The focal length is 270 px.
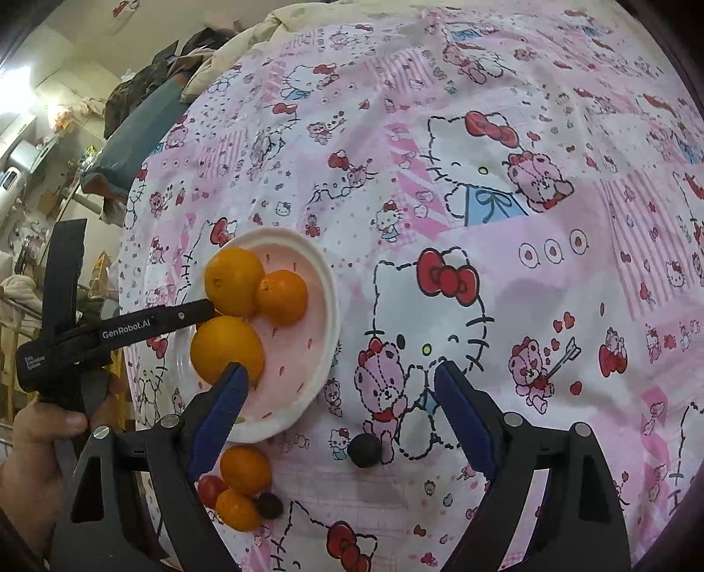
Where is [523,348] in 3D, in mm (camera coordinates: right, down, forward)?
(116, 35, 142)

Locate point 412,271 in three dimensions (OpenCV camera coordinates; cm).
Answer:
(4.9, -1.5, 18.0)

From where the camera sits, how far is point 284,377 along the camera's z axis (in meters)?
0.21

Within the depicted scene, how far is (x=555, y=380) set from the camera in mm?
123

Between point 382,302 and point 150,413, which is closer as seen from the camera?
point 382,302

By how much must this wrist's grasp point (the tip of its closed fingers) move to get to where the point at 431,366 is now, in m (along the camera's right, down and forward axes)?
(0.054, 0.008, 0.025)

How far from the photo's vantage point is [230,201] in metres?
0.33

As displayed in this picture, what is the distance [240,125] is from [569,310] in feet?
1.68

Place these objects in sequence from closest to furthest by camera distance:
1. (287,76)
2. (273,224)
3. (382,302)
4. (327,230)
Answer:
(382,302) < (327,230) < (273,224) < (287,76)

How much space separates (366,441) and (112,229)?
112.83 inches

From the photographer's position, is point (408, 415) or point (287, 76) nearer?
point (408, 415)

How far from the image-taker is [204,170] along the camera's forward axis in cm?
37.2

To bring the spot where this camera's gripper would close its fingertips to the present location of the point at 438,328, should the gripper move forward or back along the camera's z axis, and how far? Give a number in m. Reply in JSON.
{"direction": "forward", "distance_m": 0.032}

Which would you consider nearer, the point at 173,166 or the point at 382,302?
the point at 382,302

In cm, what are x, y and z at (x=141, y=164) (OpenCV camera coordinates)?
(-39.5, -25.5, 38.3)

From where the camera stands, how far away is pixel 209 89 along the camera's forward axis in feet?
1.40

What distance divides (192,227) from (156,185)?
0.502 ft

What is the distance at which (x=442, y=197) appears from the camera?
0.626 ft

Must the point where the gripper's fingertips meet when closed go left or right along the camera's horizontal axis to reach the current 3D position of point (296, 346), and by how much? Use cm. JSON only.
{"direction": "left", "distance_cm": 3.8}

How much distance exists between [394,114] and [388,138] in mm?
45

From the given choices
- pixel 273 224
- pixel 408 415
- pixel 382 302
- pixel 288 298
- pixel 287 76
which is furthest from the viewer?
pixel 287 76

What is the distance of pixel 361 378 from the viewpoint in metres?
0.18

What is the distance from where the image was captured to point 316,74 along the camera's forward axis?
362 mm

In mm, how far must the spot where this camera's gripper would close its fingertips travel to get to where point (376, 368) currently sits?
55

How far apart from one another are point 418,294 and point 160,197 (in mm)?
462

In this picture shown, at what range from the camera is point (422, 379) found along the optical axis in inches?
6.17

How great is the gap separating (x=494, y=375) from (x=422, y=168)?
0.569 feet
